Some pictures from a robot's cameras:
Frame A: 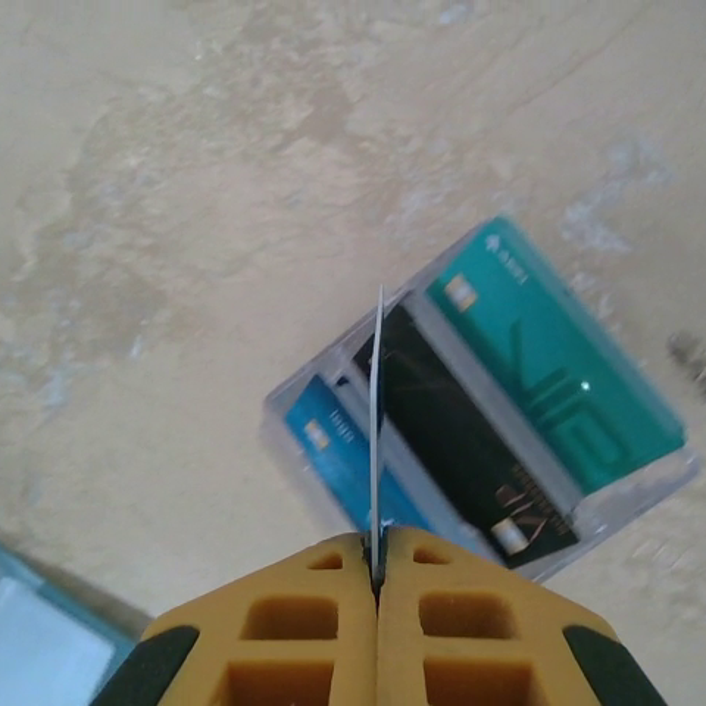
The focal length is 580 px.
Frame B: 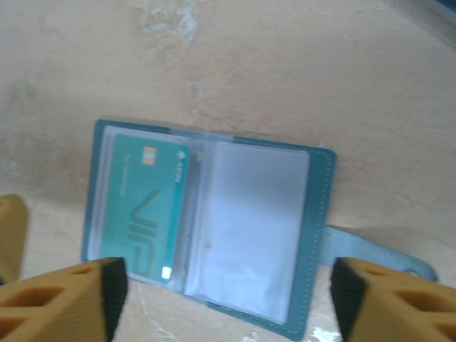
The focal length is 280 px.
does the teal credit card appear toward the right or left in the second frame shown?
left
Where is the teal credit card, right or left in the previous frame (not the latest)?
right
